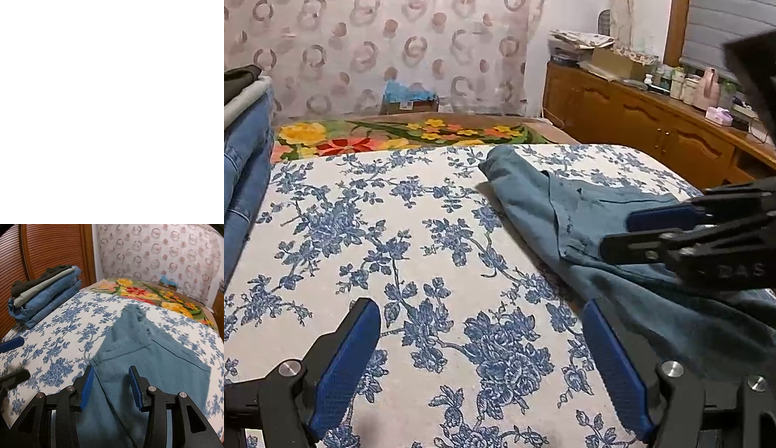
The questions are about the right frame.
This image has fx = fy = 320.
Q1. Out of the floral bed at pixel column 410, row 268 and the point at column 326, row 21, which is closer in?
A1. floral bed at pixel column 410, row 268

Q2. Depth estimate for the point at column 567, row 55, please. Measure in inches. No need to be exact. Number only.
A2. 75

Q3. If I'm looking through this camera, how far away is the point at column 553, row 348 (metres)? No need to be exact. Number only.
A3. 0.18

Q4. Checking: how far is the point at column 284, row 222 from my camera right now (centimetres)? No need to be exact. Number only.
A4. 23

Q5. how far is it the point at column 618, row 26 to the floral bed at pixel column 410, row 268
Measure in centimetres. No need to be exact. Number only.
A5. 220

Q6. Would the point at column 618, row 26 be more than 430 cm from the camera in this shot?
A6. No.

